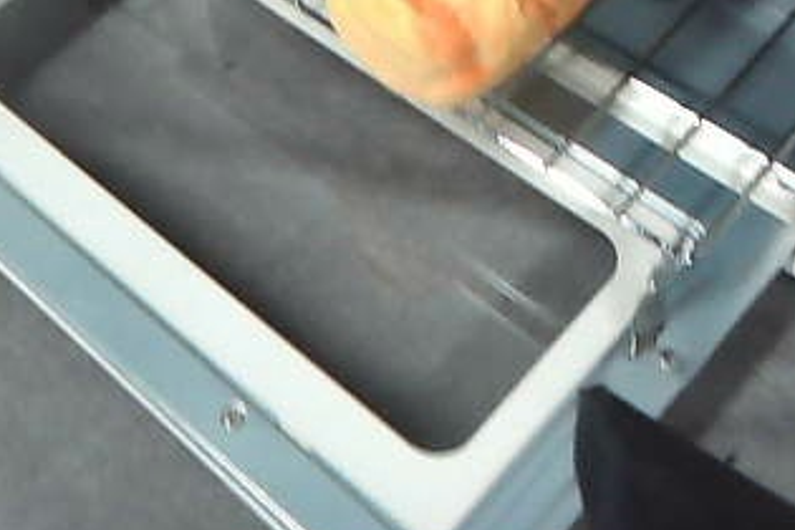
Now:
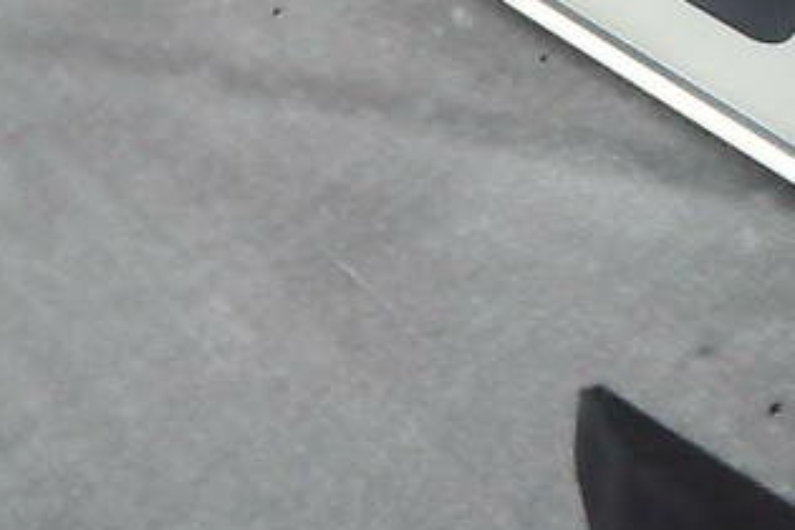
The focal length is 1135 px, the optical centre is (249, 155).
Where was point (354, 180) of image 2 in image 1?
[309, 241]
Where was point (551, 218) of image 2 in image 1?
[505, 276]
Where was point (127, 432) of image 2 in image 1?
[87, 508]
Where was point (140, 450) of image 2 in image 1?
[100, 526]
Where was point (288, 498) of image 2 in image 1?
out of view
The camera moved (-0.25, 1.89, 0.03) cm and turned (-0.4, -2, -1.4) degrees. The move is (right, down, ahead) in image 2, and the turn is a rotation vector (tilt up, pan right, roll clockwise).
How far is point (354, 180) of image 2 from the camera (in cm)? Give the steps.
Match in image 1: (309, 241)
Lens distortion: small
With the camera's turn undone = (309, 241) rotated by (0.4, 2, 1.4) degrees = (347, 235)
Disparity in y = 235 − 180 = 55 px
Pixels from centre = 235 − 155 = 80 px
Depth = (focal length × move down − pixels from centre × move ahead) ÷ disparity = (1135 × 1.89 − 80 × 0.03) ÷ 55 = (2145.15 − 2.4) ÷ 55 = 2142.75 ÷ 55 = 39.0 cm
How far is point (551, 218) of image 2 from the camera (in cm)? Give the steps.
Match in image 1: (505, 276)
Lens distortion: small
With the camera's turn undone = (505, 276) rotated by (0.4, 2, 1.4) degrees = (544, 276)
Disparity in y = 276 − 218 = 58 px
Pixels from centre = 276 − 155 = 121 px
Depth = (focal length × move down − pixels from centre × move ahead) ÷ disparity = (1135 × 1.89 − 121 × 0.03) ÷ 58 = (2145.15 − 3.63) ÷ 58 = 2141.52 ÷ 58 = 36.9 cm
